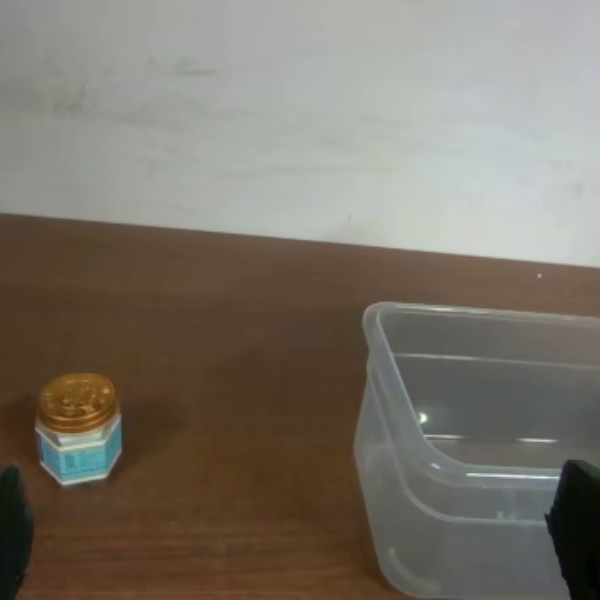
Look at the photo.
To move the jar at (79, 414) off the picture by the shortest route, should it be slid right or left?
left

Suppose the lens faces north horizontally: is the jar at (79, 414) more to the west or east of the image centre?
west

